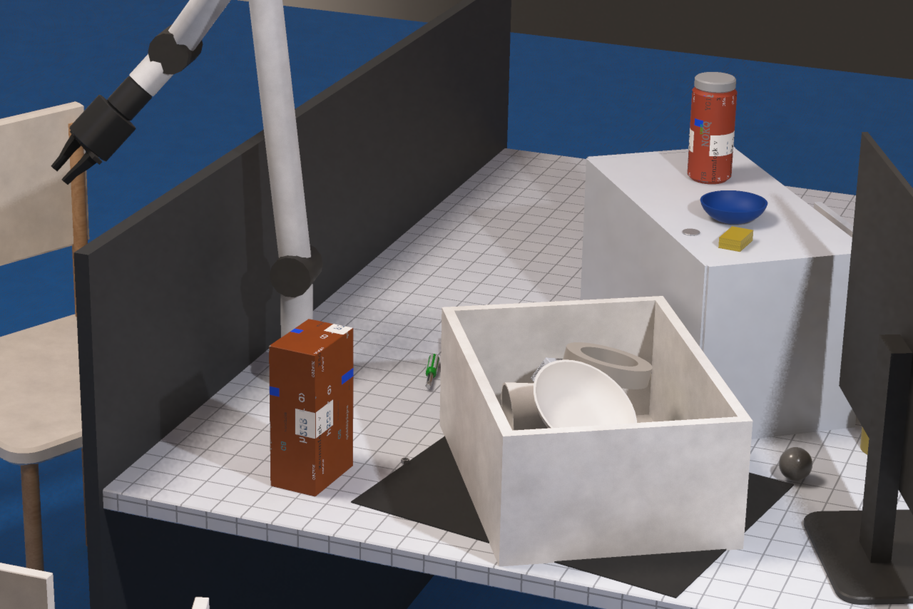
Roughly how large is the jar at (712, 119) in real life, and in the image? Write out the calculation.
Physical size ≈ 15.7 cm
Opposite edges: (709, 183), (715, 72)
Size in the image = sqrt((715 - 709)^2 + (183 - 72)^2) = 111 px
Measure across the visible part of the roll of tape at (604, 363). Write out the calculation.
Physical size ≈ 11.2 cm
Opposite edges: (565, 350), (649, 378)
Size in the image = sqrt((649 - 565)^2 + (378 - 350)^2) = 89 px
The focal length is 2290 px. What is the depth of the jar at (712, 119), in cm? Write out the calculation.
Depth = focal length * physical size / size in the image = 2290 * 15.7 / 111 = 323.9 cm
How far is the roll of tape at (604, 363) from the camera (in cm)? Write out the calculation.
Depth = focal length * physical size / size in the image = 2290 * 11.2 / 89 = 288.2 cm
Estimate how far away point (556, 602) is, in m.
4.079
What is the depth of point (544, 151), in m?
6.475
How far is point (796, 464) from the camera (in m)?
2.898
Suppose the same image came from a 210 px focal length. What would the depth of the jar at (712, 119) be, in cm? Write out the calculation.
Depth = focal length * physical size / size in the image = 210 * 15.7 / 111 = 29.7 cm
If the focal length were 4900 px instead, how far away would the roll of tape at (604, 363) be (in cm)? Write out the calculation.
Depth = focal length * physical size / size in the image = 4900 * 11.2 / 89 = 616.6 cm
